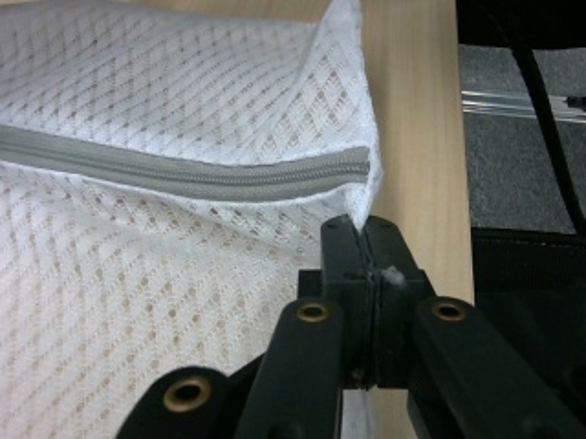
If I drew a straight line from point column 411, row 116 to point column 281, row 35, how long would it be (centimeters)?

~7.7 centimeters

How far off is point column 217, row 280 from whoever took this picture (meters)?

~0.115 meters

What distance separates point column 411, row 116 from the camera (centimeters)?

~17.3 centimeters

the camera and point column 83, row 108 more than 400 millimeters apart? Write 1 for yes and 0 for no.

0

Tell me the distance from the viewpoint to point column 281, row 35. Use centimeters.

~19.7 centimeters

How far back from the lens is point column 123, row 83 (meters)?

~0.188 meters

